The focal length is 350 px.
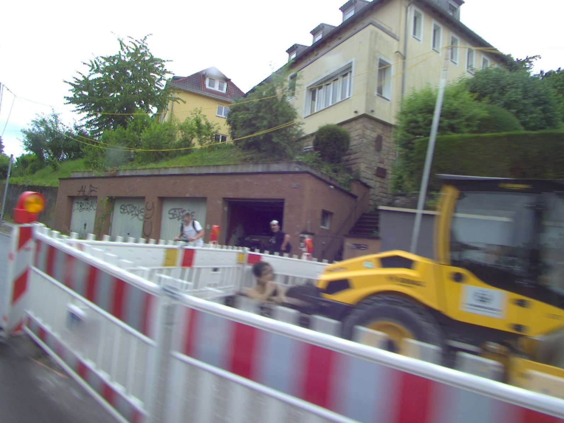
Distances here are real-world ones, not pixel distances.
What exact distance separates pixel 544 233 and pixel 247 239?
29.4 ft

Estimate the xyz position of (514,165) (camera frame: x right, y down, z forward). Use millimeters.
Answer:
(5311, -1014, 7966)

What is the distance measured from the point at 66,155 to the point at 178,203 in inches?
703

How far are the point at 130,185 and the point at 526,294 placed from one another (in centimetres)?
1284

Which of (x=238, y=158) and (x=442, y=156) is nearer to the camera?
(x=442, y=156)

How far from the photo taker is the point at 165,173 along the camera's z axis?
13224 millimetres

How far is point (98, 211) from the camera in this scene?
1412cm

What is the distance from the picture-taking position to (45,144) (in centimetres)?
2255

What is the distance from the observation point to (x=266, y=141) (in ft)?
41.7

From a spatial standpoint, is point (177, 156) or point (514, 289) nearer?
point (514, 289)

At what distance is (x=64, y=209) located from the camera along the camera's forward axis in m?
15.4

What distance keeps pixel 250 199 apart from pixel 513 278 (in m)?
8.04

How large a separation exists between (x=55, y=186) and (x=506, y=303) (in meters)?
18.5

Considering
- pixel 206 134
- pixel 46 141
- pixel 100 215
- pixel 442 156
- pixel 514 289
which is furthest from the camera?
pixel 46 141

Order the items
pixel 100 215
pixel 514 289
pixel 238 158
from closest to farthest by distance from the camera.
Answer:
1. pixel 514 289
2. pixel 238 158
3. pixel 100 215

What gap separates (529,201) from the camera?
4.48 meters

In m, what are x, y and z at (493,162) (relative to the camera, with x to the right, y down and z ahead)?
(4.98, -1.11, 8.21)

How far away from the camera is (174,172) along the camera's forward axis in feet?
42.7

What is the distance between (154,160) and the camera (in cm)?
1631

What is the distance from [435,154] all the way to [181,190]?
8.05m

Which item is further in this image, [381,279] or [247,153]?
[247,153]

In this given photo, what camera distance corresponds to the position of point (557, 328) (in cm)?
370

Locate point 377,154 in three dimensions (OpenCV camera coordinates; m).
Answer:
(4.21, -2.42, 15.42)
